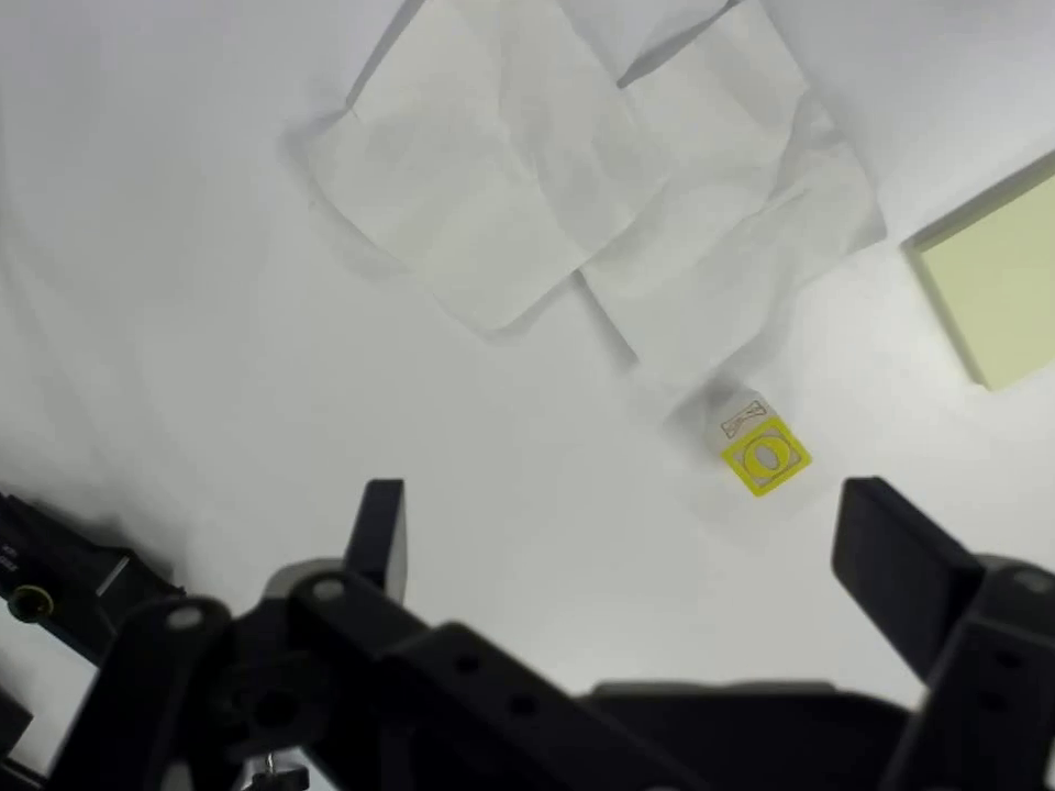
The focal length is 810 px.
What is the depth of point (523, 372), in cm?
37.5
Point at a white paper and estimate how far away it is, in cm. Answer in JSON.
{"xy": [486, 163], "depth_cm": 33.8}
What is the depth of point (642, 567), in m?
0.410
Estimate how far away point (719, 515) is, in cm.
39.9
